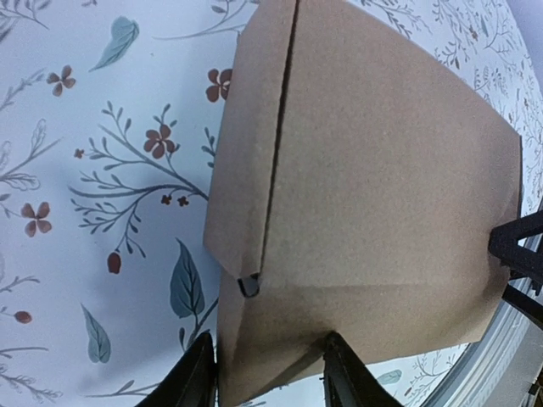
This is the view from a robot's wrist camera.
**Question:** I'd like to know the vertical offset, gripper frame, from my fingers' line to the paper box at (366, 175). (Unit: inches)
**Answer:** up: 2.3

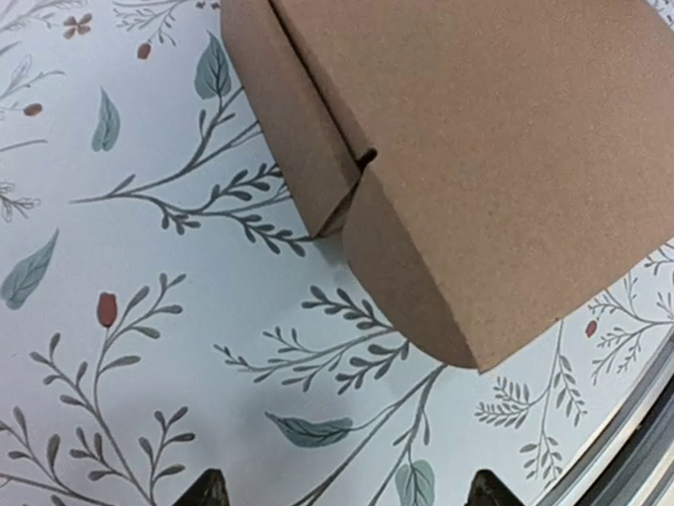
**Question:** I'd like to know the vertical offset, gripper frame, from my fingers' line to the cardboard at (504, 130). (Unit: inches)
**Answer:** up: 2.8

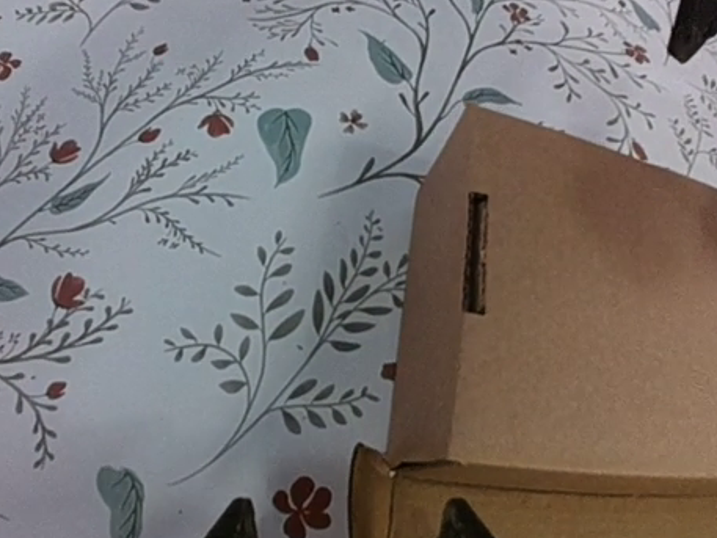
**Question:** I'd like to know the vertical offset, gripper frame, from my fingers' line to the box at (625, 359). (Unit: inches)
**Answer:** up: 0.7

